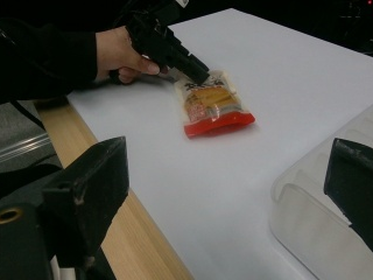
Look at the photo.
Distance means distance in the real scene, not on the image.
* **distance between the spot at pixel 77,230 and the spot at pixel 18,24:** 38.0cm
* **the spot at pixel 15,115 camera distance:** 146.0cm
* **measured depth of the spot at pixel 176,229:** 23.8cm
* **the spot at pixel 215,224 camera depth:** 23.8cm
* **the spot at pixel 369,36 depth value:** 170.3cm
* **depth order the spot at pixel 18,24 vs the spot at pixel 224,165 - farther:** the spot at pixel 18,24
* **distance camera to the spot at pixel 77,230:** 6.4cm
